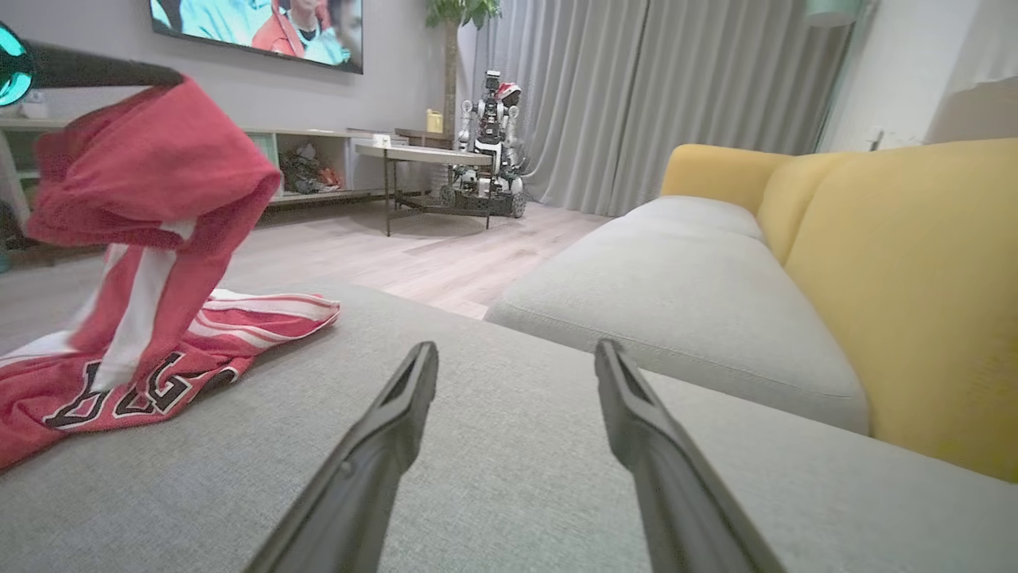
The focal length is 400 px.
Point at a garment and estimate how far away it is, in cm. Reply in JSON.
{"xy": [224, 21], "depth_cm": 177.6}
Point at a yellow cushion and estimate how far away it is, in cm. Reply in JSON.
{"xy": [903, 259], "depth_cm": 56.4}
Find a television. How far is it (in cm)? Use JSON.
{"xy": [305, 30], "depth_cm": 214.0}
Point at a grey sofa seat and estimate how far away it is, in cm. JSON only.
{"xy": [153, 498], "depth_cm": 20.8}
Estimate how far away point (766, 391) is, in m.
0.499
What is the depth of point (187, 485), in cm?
21.7
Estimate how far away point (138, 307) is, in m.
0.259
